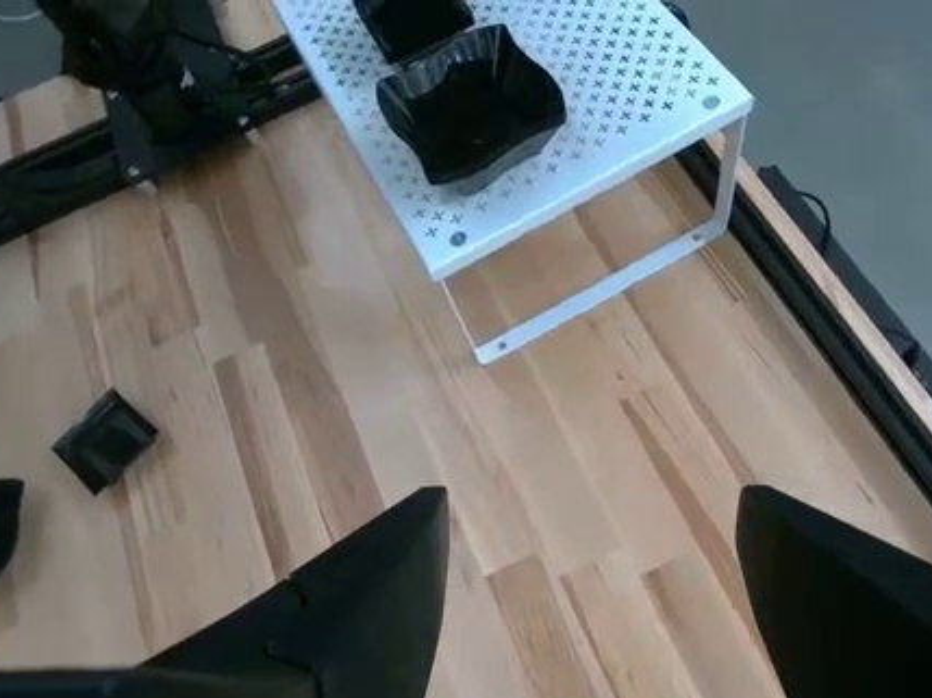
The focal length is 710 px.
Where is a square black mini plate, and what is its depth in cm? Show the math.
Position in the image: (105, 442)
Edges: (75, 473), (135, 413)
Apparent size = √((135 − 75)² + (473 − 413)²) = 85 px
True size ≈ 5.9 cm
Distance = focal length × true size ÷ apparent size = 710 × 5.9 ÷ 85 = 49.3 cm
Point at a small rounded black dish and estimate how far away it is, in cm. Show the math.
Position in the image: (472, 107)
Edges: (411, 148), (539, 66)
Apparent size = √((539 − 411)² + (148 − 66)²) = 152 px
True size ≈ 8.5 cm
Distance = focal length × true size ÷ apparent size = 710 × 8.5 ÷ 152 = 39.7 cm
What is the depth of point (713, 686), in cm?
41.9
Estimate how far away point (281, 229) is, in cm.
60.1
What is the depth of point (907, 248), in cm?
144.7
